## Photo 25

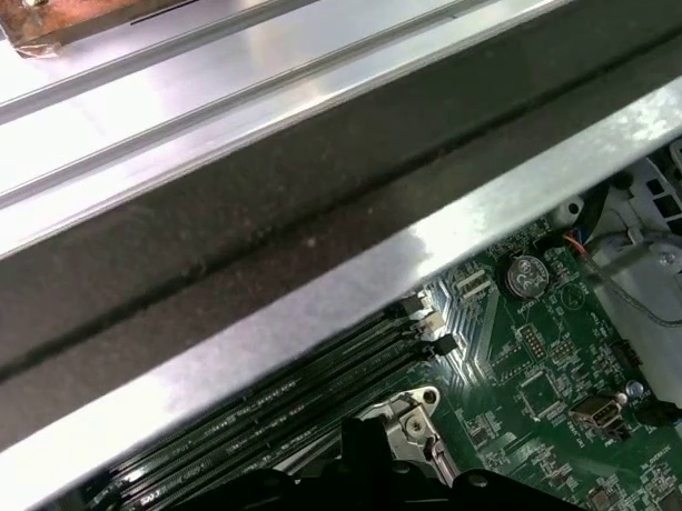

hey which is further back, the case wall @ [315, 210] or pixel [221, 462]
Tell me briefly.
Pixel [221, 462], by depth.
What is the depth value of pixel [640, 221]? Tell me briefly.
It's 239 mm away.
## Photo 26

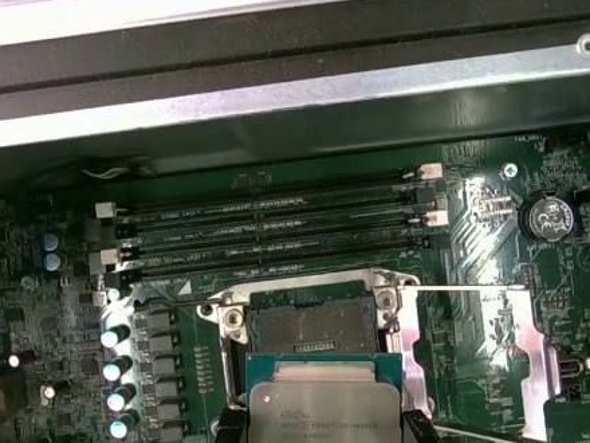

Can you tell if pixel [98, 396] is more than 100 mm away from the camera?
Yes
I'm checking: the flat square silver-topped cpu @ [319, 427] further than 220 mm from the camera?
No
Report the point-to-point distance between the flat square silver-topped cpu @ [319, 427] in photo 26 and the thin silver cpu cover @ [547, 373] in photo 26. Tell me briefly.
The distance is about 95 mm.
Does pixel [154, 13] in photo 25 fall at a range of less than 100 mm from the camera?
No
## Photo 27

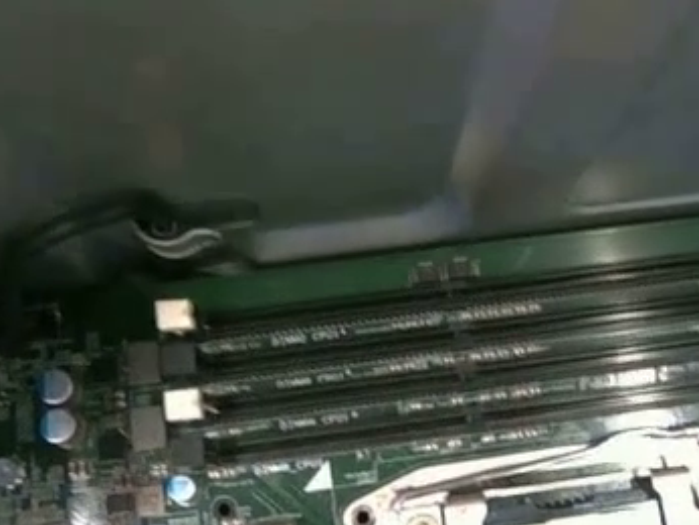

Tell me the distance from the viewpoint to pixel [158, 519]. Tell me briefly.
Close to 182 mm.
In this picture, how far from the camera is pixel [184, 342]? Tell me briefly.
The camera is 179 mm from pixel [184, 342].
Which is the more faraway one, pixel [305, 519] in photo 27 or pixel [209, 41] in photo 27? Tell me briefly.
The farther one is pixel [305, 519] in photo 27.
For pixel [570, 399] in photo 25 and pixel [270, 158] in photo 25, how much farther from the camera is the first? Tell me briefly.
About 160 mm.
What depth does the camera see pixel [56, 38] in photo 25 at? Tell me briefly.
It's 202 mm away.
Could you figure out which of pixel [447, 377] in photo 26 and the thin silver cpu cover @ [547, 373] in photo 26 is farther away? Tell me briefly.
It would be pixel [447, 377] in photo 26.
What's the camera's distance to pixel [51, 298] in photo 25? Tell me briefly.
I'd say 34 mm.
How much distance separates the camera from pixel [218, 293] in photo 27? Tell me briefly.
Close to 197 mm.
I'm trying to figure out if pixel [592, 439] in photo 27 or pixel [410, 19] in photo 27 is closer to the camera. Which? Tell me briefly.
Looks like pixel [410, 19] in photo 27.
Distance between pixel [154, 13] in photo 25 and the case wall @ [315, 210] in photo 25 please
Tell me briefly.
About 227 mm, straight-line.
